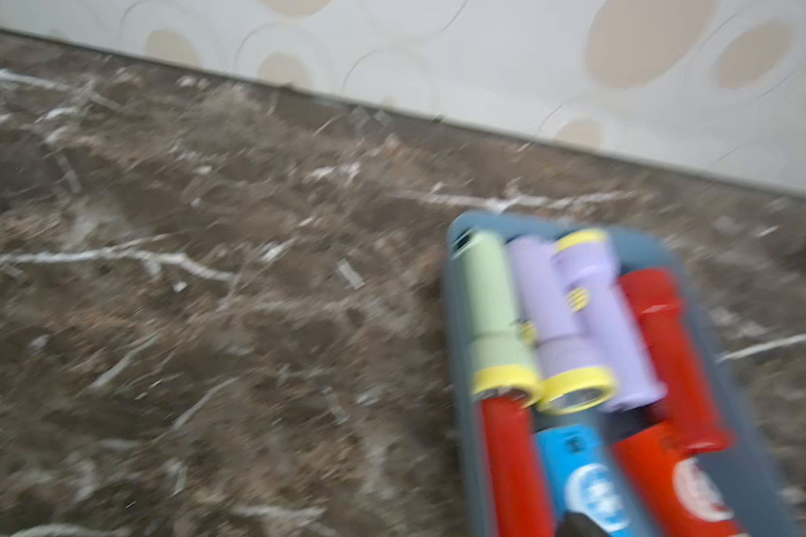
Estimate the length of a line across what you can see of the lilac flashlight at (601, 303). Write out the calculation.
Physical size ~ 12.2 cm
Edge pixels: (577, 231), (637, 406)
Size in the image = sqrt((637 - 577)**2 + (406 - 231)**2) = 185 px
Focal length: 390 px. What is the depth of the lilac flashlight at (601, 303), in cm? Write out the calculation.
Distance = focal length * physical size / size in the image = 390 * 12.2 / 185 = 25.7 cm
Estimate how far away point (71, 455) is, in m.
0.207
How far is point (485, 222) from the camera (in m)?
0.290
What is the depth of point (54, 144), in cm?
30.1
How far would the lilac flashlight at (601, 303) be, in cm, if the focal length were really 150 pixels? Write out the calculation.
Distance = focal length * physical size / size in the image = 150 * 12.2 / 185 = 9.9 cm
